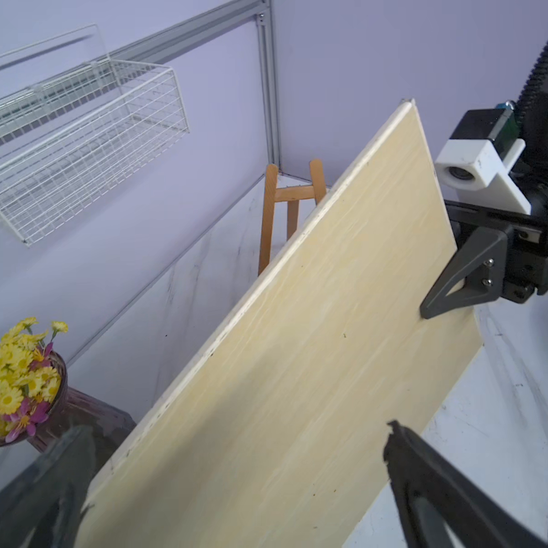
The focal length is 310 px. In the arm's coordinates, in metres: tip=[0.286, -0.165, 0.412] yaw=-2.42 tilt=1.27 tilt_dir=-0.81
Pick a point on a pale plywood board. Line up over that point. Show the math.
Pale plywood board: pixel (287, 355)
Where the gripper would land: (283, 538)
Gap right in the image: about 0.016 m
Gap up in the image: about 0.067 m
Image right, in the arm's axes = (cos(yaw), sin(yaw)) = (cos(-2.42), sin(-2.42)) = (-0.751, -0.661)
Image up, in the arm's axes = (-sin(yaw), cos(yaw)) = (0.661, -0.751)
Move = gap right * image right + gap up * image up = 0.016 * (-0.751, -0.661) + 0.067 * (0.661, -0.751) = (0.032, -0.061) m
Goal = tip + move = (0.286, -0.165) + (0.032, -0.061) = (0.318, -0.226) m
Distance to move = sqrt(0.032^2 + (-0.061)^2) = 0.069 m
Lined up before moving (within 0.02 m)? 0.069 >= 0.02, so no
